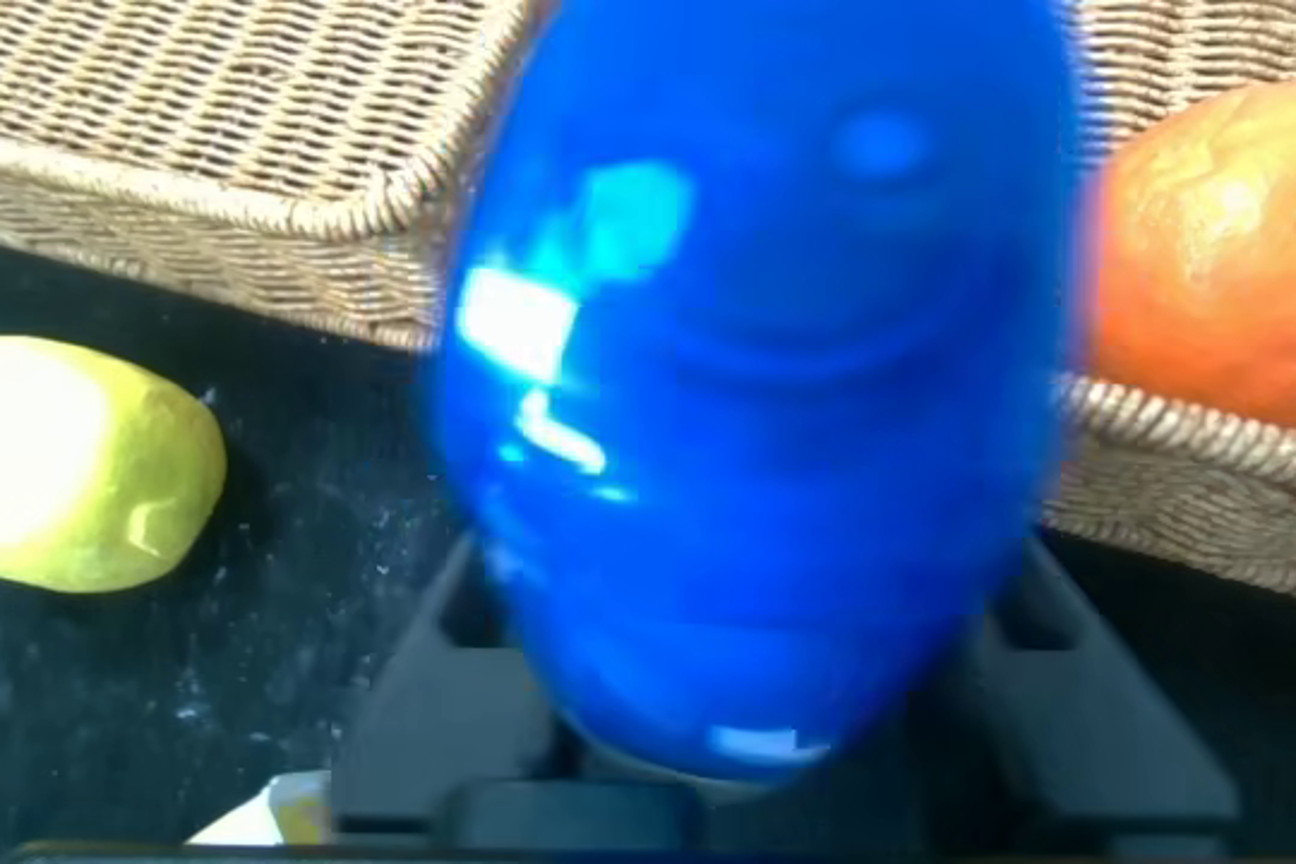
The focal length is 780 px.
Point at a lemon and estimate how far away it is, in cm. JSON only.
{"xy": [56, 462], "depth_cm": 17.6}
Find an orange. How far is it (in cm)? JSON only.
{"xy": [1266, 253], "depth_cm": 12.7}
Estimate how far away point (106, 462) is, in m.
0.179
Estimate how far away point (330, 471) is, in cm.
22.1
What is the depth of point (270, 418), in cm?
23.0
